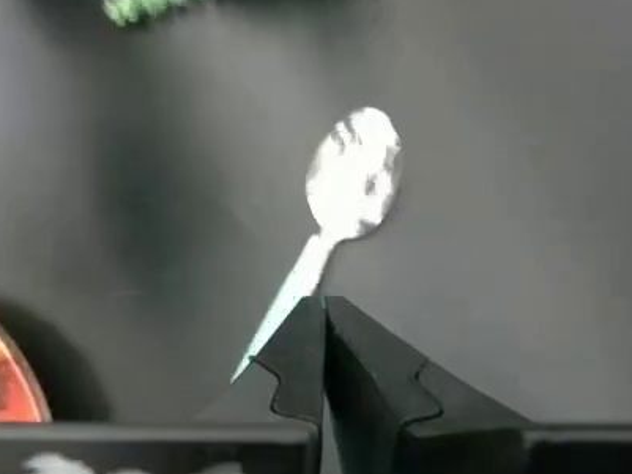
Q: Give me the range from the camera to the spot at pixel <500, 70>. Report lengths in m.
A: 0.257 m or so.
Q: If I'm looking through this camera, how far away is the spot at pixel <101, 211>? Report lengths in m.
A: Somewhere near 0.276 m.
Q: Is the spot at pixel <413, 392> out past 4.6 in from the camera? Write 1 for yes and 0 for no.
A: 0
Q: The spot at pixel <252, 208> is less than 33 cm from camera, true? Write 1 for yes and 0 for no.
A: 1
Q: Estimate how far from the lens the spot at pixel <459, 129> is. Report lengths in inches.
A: The spot at pixel <459, 129> sits about 9.9 in away.
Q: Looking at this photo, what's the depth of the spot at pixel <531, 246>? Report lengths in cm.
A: Looks like 23.0 cm.
